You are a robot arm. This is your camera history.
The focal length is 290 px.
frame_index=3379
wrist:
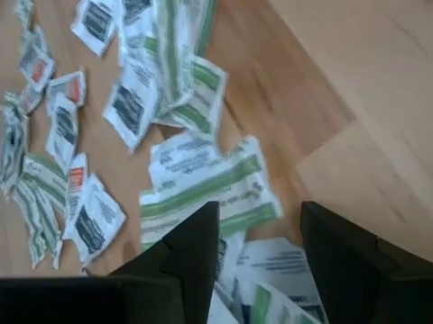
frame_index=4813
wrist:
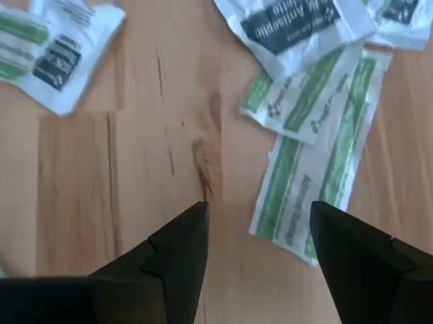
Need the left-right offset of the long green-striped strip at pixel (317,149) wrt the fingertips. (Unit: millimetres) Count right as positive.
21
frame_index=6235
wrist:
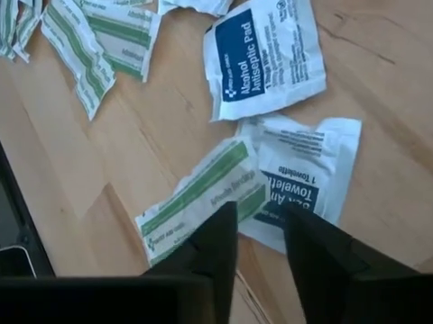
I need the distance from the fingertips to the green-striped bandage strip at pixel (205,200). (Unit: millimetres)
38
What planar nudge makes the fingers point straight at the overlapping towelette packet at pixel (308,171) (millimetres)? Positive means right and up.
16, 13
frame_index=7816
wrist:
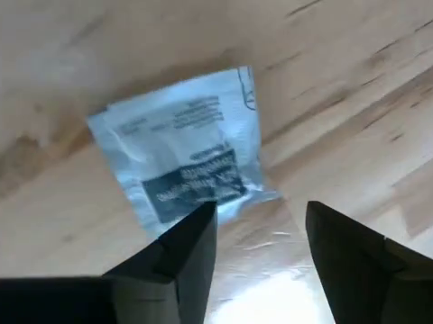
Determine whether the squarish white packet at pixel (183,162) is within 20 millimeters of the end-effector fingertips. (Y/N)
N
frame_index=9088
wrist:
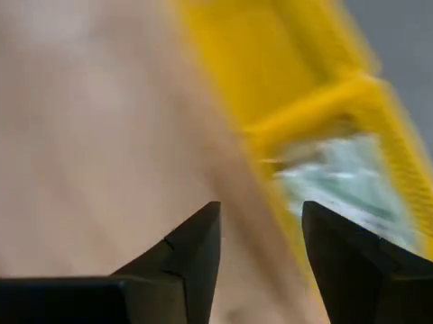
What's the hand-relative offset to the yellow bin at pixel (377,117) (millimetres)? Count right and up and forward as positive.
97, 9, 124
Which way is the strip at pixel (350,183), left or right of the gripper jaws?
right
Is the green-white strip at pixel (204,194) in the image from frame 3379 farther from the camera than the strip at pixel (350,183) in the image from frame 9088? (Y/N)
N
